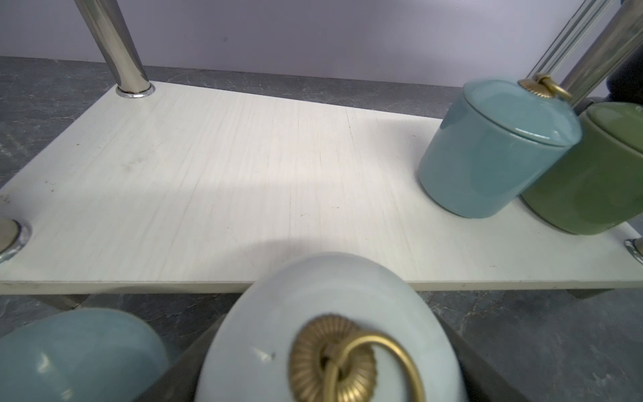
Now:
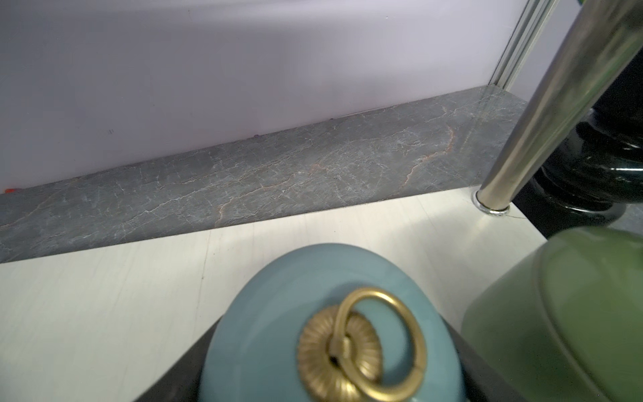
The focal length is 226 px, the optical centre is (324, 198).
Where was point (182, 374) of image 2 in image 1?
on the gripper
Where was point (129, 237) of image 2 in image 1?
hidden
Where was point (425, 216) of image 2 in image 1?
hidden
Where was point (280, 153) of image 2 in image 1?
[355, 94]
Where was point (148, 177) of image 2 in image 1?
[252, 83]
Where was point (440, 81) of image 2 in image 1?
[480, 78]
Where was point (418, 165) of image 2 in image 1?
hidden
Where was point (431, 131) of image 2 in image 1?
hidden
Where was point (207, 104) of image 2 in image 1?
[305, 38]
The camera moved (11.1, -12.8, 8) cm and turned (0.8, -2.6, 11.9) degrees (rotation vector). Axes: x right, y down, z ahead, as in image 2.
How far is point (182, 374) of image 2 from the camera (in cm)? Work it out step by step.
Same point in image 1: it moves with the camera, so can't triangulate
Estimated depth ≈ 6.3 cm
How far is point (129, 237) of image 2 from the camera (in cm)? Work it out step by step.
Same point in image 1: hidden, so can't triangulate
Estimated depth ≈ 26.1 cm
